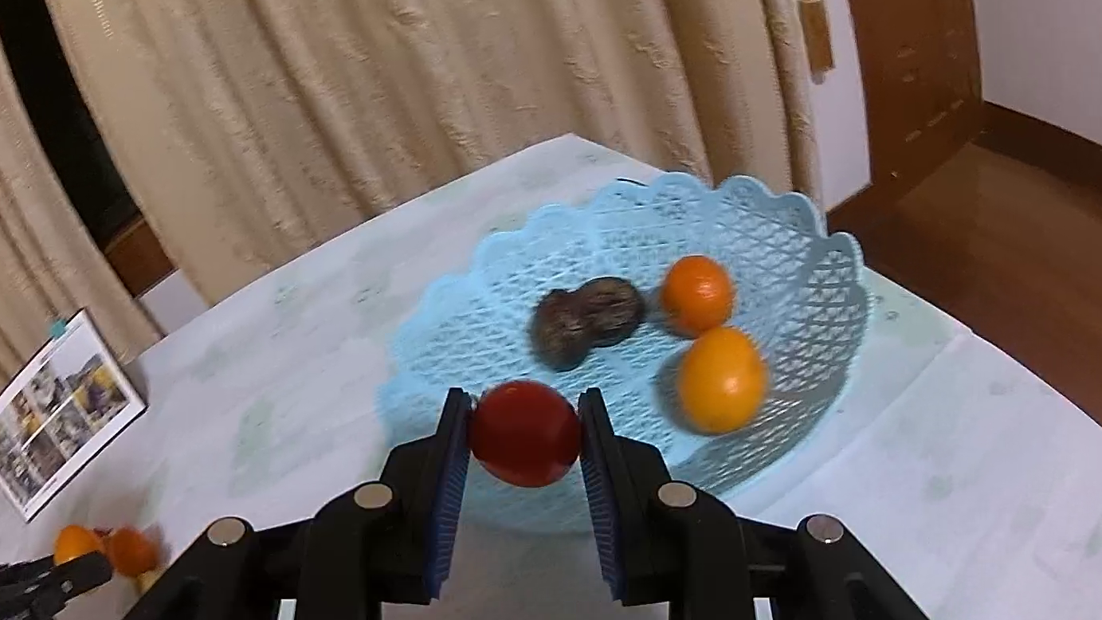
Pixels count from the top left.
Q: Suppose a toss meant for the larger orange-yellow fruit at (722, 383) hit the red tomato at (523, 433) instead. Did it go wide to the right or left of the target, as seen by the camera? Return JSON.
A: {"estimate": "left"}
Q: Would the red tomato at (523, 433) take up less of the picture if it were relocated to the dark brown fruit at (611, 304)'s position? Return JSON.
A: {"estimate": "yes"}
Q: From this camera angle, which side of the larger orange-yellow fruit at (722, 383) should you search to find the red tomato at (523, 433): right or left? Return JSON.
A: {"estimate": "left"}
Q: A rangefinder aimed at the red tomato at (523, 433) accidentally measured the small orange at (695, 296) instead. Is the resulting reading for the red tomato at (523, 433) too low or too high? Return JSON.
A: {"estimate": "too high"}
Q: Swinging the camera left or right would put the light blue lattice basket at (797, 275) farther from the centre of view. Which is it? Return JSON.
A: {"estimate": "left"}
